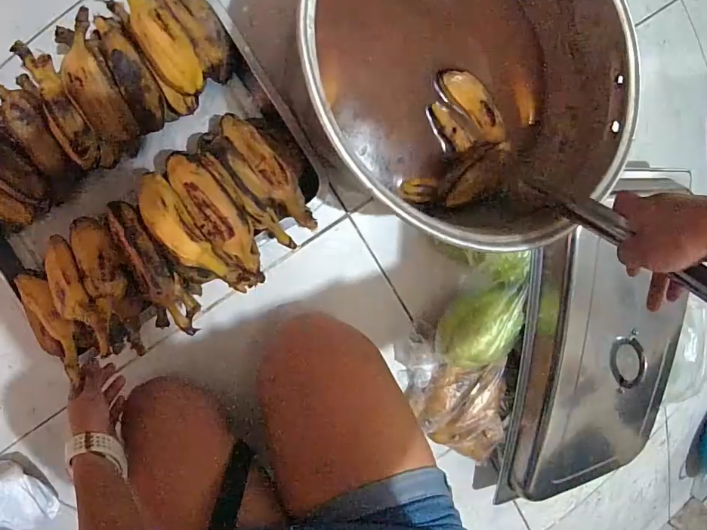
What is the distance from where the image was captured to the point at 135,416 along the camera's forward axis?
45.5 centimetres

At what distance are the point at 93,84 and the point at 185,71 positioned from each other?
86 mm

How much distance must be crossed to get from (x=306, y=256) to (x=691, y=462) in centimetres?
117.9

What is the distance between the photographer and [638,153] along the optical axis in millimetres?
651

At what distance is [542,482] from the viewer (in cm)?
60.2

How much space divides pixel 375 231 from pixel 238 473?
1.048ft

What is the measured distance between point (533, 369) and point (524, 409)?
0.215 ft

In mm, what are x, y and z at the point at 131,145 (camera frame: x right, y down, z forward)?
(-219, -120, 413)

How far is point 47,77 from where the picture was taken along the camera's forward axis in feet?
1.043

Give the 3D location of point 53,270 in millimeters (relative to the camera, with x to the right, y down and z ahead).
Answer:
(-287, 5, 381)

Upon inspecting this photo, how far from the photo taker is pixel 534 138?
1.647 feet

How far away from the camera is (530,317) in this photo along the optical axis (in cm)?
55.8

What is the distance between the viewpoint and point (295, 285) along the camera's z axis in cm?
55.2

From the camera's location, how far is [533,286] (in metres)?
0.547

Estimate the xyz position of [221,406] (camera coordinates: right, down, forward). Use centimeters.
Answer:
(-14.4, 15.7, 48.3)

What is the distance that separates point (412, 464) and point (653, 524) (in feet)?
3.668

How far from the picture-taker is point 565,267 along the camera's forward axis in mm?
517
